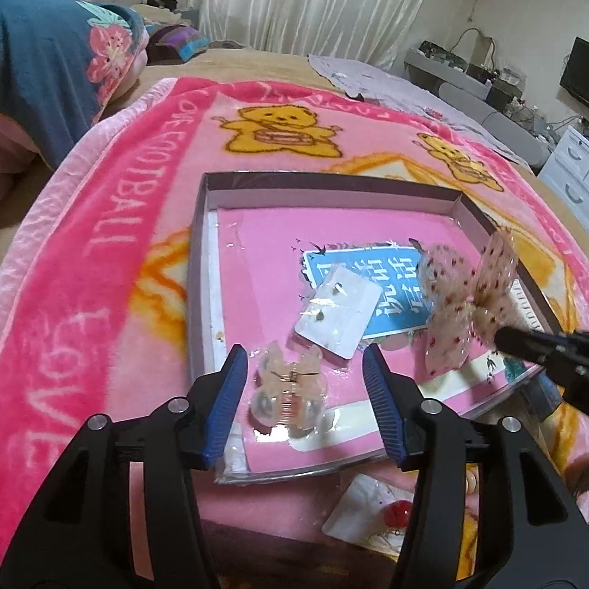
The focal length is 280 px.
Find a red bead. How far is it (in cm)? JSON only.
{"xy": [398, 515], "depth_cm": 9.9}
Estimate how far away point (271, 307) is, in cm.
19.3
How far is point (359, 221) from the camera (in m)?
0.27
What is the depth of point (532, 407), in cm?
16.5
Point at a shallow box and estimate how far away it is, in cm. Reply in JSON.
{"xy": [212, 179], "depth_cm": 22.6}
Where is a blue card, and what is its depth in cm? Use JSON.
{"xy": [396, 285], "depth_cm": 22.2}
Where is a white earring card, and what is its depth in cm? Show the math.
Position in the image: (341, 308)
Edge pixels: (313, 296), (367, 325)
Size in the image = √((367 − 313)² + (325 − 296)²) = 61 px
Real size ≈ 4.1 cm
Depth = focal length × real size ÷ size in the image = 280 × 4.1 ÷ 61 = 18.8 cm
